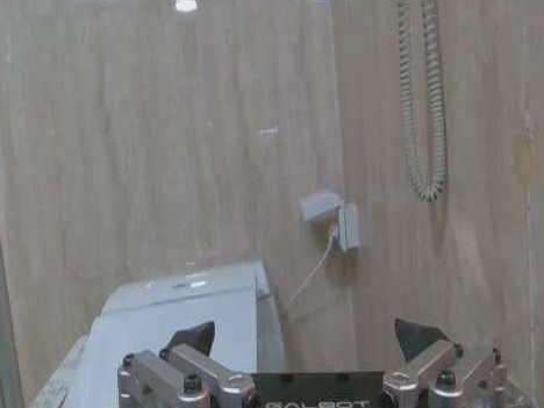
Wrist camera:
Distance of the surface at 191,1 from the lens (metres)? 1.052 m.
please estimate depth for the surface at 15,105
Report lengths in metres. 1.049 m.
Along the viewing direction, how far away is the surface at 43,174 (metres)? 1.058 m.
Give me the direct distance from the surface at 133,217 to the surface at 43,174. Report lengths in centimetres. 25.6 cm.
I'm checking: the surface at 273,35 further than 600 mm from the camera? Yes.
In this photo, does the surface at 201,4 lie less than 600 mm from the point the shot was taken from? No.
